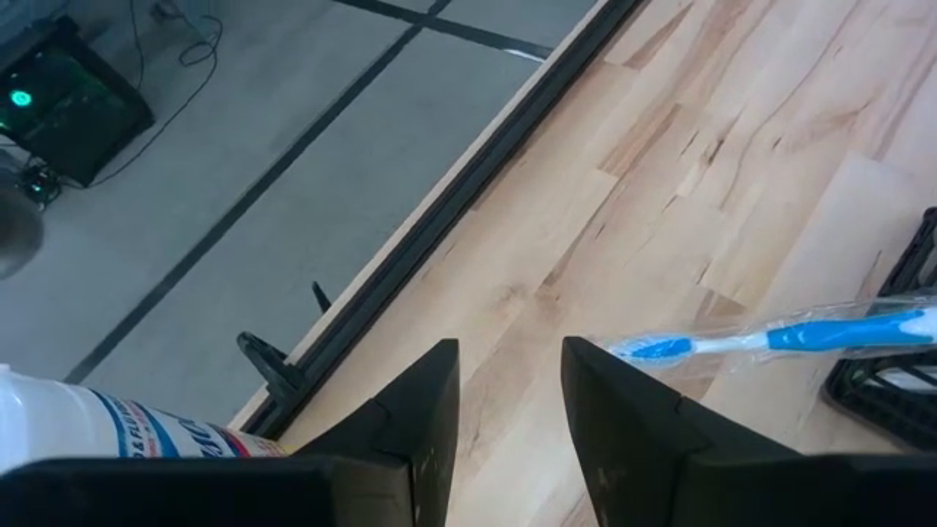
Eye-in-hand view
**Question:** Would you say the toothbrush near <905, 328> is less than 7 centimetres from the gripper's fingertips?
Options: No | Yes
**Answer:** No

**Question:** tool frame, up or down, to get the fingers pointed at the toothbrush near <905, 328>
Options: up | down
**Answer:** down

